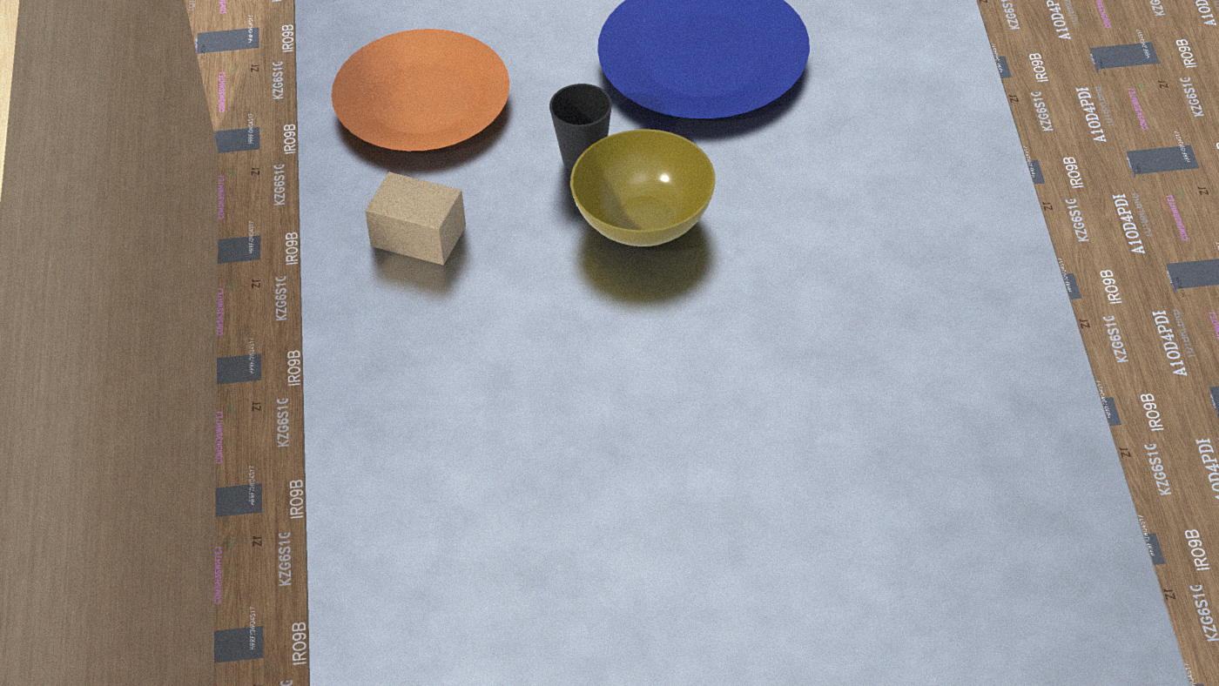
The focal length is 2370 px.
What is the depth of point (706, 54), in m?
2.899
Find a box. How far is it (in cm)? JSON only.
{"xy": [415, 218], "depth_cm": 265.4}
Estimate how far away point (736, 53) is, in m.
2.898
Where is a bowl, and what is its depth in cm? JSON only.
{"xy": [643, 186], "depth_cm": 274.8}
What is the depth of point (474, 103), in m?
2.854
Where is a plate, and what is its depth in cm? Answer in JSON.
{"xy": [420, 90], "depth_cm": 287.4}
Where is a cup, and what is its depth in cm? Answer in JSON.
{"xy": [580, 119], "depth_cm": 278.2}
